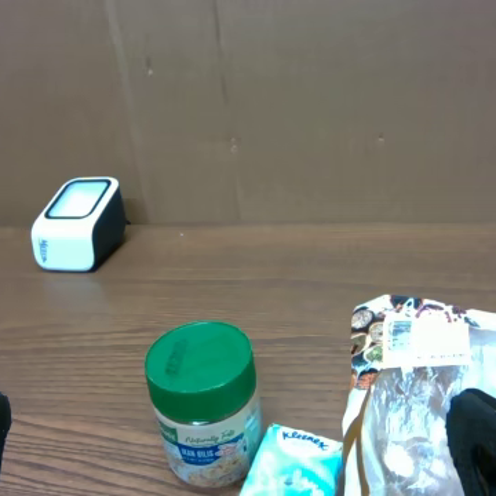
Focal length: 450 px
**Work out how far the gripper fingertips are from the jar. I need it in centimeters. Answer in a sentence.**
The jar lies roughly 16.1 cm from the fingertips.

